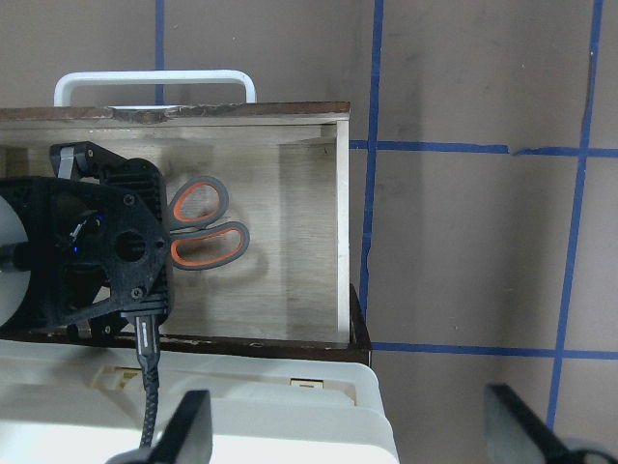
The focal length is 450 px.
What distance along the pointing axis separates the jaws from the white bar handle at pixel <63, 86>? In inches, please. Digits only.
11.0
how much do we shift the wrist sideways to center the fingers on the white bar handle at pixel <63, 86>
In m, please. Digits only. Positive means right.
-0.248
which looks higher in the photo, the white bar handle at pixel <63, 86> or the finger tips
the white bar handle at pixel <63, 86>
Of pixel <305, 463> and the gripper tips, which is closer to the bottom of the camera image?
pixel <305, 463>
